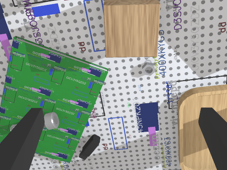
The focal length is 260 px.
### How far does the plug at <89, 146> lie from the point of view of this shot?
The camera is 416 mm from the plug at <89, 146>.

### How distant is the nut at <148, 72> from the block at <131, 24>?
Best guess: 103 mm.

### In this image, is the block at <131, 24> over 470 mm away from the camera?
no

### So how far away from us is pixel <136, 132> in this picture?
Pixel <136, 132> sits about 420 mm away.

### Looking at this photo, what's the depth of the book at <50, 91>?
Approximately 373 mm.

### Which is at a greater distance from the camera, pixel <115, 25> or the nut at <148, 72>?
Probably the nut at <148, 72>.

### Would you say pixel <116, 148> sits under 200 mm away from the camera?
no

